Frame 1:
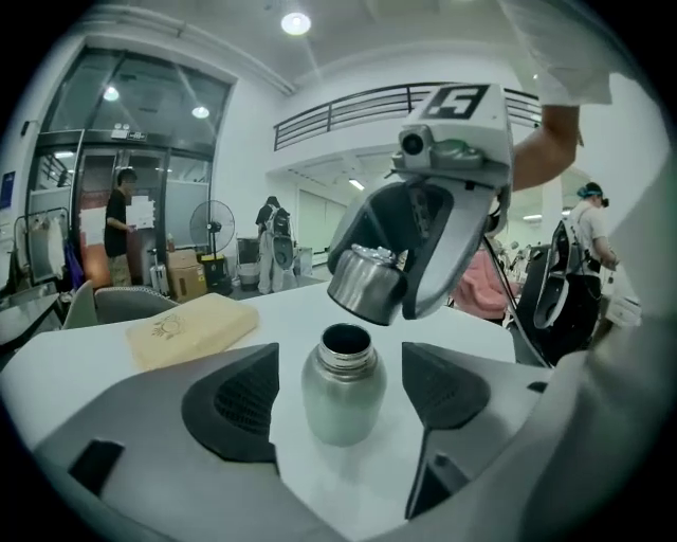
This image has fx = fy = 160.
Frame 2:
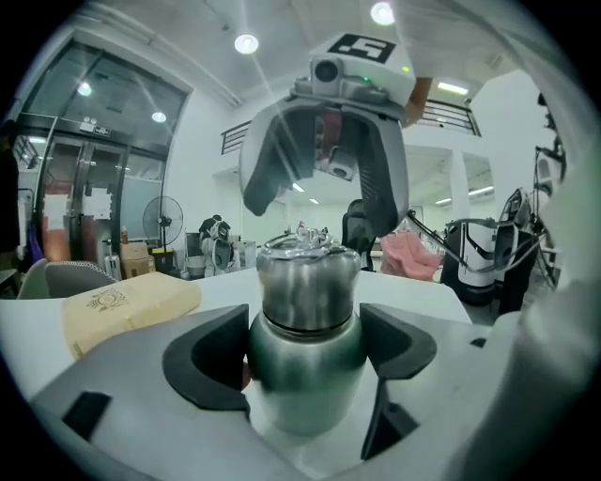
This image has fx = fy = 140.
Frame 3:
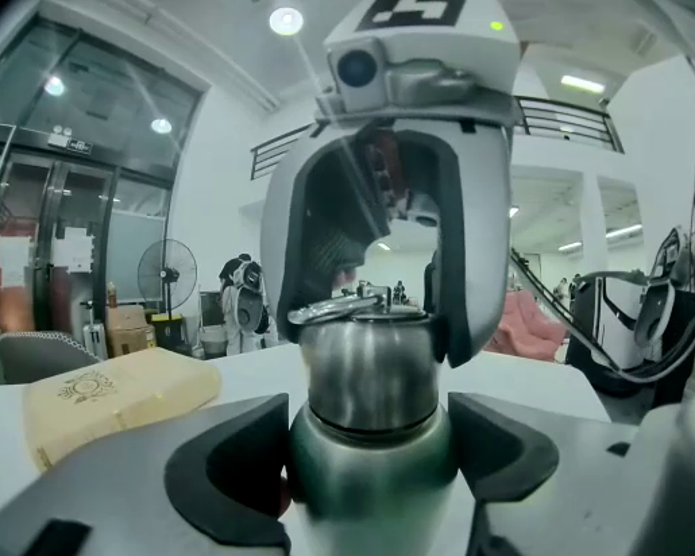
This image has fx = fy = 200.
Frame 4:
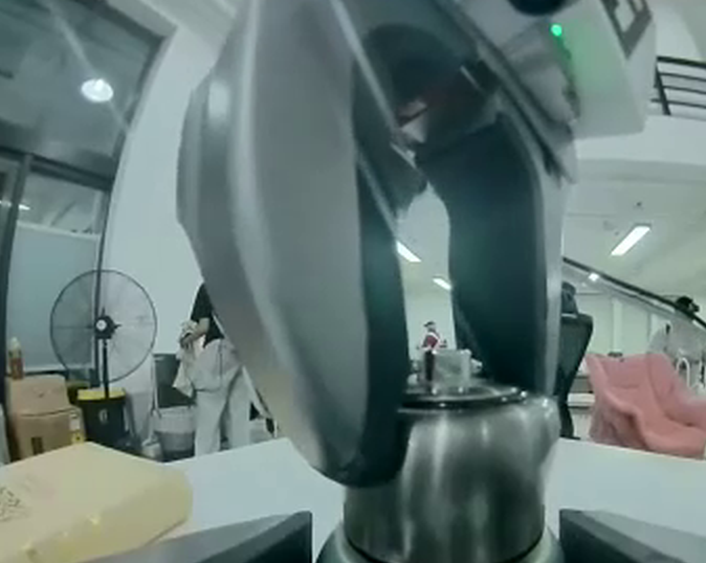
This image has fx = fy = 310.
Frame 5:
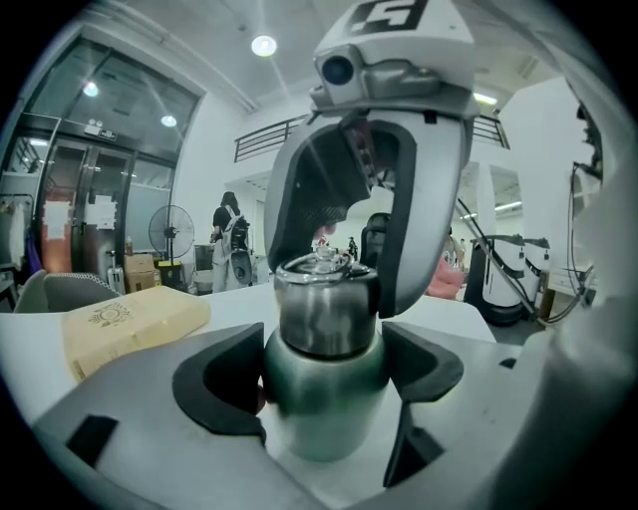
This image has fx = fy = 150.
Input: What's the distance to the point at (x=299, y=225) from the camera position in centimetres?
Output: 10.4
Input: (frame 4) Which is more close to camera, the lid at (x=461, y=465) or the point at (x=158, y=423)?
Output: lid at (x=461, y=465)
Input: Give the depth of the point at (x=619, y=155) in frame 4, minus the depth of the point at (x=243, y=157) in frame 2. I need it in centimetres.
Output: 222.0
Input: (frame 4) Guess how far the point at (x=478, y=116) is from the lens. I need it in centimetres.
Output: 10.0
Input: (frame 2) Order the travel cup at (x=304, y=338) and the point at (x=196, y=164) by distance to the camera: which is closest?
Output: travel cup at (x=304, y=338)
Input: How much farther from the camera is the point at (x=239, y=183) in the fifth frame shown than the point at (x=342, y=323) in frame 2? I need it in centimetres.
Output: 313.8
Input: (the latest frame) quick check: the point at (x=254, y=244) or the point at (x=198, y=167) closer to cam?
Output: point at (x=198, y=167)
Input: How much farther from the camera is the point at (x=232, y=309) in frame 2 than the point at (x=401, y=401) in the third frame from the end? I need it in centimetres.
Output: 2.3
